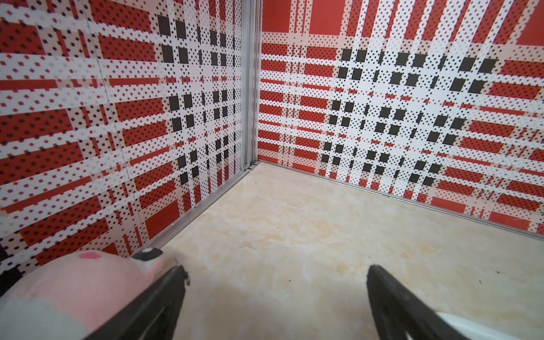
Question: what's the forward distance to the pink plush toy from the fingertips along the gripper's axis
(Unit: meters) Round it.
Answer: 0.02 m

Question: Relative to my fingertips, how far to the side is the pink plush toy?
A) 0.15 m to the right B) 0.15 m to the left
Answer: B)

